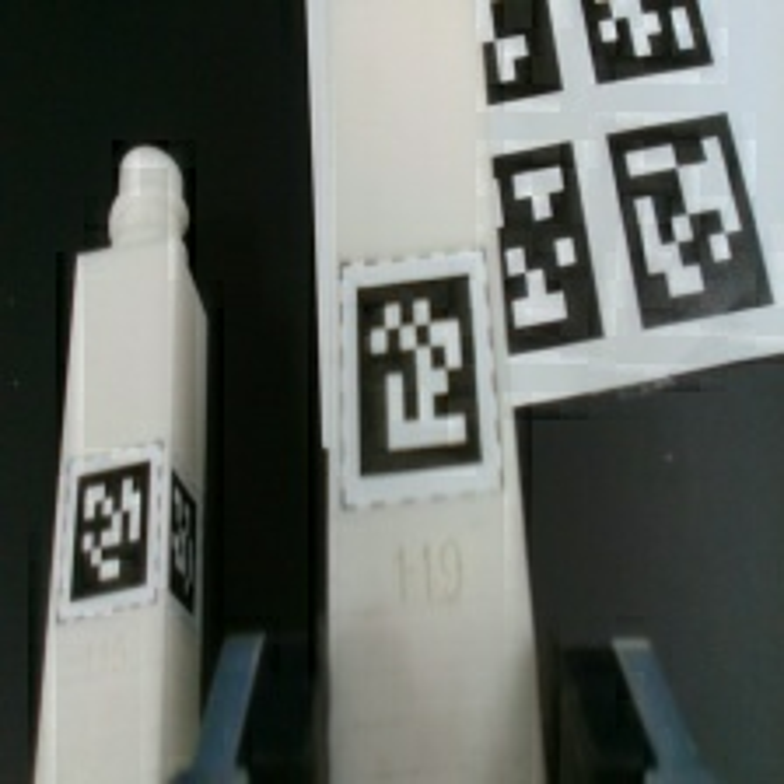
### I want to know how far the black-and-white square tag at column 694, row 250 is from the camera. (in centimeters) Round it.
20 centimeters

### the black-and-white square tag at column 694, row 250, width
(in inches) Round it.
2 inches

